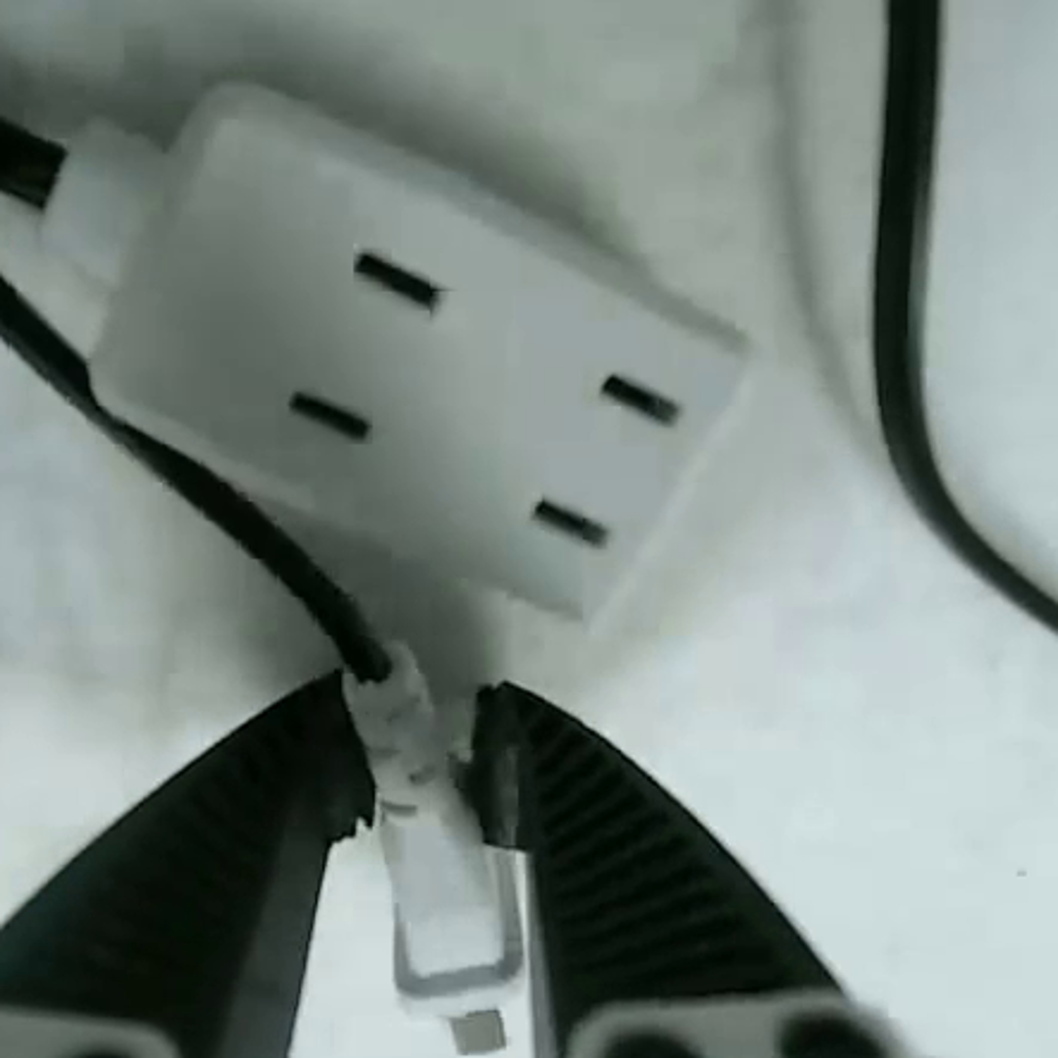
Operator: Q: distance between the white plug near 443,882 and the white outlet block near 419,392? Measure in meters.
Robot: roughly 0.060 meters
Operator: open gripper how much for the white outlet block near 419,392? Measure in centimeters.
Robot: roughly 3.2 centimeters
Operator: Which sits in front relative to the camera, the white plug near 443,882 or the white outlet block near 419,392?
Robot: the white outlet block
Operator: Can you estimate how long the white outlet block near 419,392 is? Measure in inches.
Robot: roughly 2.1 inches
